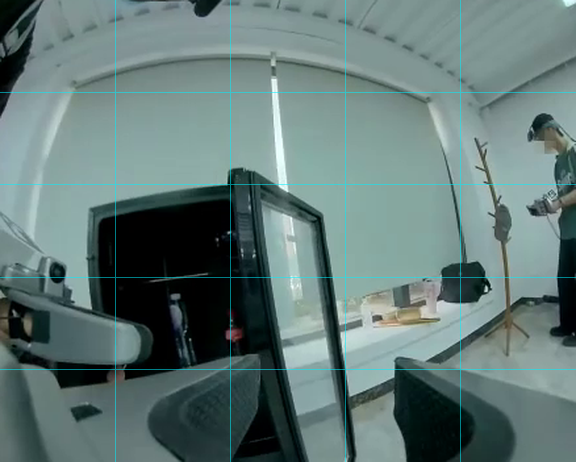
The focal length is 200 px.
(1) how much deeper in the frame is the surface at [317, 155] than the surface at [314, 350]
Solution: 82.4 cm
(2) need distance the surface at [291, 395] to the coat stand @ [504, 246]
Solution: 178.1 cm
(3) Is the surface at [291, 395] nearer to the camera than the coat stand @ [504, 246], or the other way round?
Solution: The surface at [291, 395]
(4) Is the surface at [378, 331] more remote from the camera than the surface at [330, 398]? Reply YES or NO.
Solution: YES
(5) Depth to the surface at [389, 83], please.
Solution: 167.1 cm
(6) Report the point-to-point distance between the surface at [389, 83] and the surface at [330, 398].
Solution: 256.1 cm
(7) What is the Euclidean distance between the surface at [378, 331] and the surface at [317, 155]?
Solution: 124.3 cm
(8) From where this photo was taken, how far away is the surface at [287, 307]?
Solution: 45.3 cm
